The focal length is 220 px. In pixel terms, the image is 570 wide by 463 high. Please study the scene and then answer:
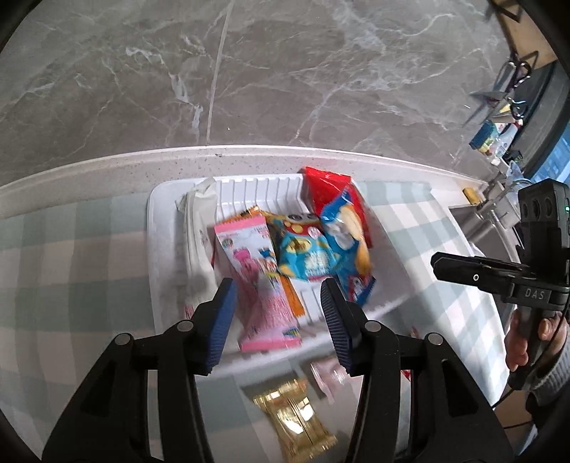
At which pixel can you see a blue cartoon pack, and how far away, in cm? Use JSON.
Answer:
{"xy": [303, 253], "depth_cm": 20.0}

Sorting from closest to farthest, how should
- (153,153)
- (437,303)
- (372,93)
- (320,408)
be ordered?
1. (320,408)
2. (153,153)
3. (372,93)
4. (437,303)

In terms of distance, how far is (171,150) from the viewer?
0.210 meters

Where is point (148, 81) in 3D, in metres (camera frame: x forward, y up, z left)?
(0.138, 0.131, 0.116)

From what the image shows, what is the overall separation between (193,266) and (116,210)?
135 millimetres

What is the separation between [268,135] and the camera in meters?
0.243

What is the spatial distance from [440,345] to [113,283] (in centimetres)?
24.8

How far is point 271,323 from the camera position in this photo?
157 millimetres

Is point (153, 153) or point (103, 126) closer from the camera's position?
point (103, 126)

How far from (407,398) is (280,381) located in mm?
167

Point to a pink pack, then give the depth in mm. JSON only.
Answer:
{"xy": [260, 281], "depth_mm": 168}

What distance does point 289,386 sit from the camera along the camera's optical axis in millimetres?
153

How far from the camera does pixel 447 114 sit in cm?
27.5

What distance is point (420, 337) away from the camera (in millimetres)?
228

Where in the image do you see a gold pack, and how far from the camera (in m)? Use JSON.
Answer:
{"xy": [296, 417], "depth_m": 0.135}

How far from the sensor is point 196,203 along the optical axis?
0.201m

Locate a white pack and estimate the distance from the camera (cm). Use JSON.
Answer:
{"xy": [198, 235], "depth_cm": 17.7}

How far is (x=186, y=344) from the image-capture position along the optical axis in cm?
6.9

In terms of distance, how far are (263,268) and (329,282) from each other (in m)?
0.073

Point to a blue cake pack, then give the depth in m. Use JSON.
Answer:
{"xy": [347, 246], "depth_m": 0.209}

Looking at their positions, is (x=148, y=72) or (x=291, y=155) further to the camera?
(x=291, y=155)

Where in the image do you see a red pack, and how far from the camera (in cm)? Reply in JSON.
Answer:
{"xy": [324, 189], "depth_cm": 26.9}

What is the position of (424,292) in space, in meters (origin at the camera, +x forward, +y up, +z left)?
(0.273, -0.096, -0.220)
